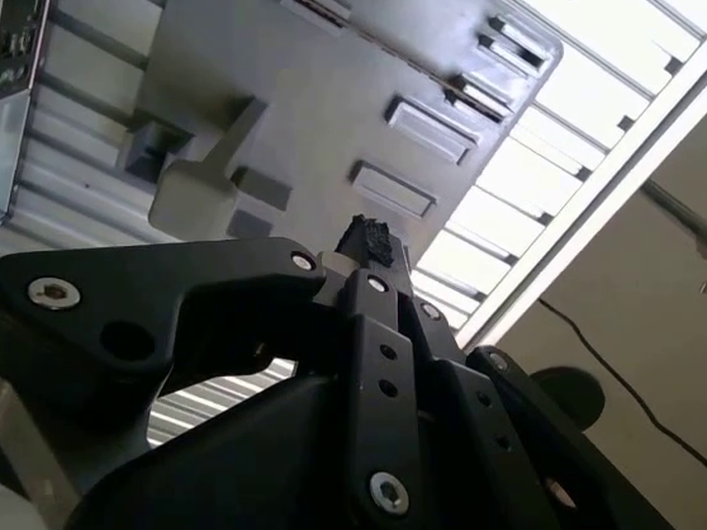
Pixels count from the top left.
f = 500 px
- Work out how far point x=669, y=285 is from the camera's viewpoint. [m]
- 1.377 metres
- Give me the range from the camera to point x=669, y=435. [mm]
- 1679 millimetres
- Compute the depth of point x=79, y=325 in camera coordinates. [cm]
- 6.7 centimetres
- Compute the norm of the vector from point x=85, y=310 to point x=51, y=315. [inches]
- 0.2 inches
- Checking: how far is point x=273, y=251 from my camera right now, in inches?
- 4.3 inches
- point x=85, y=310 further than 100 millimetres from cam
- no
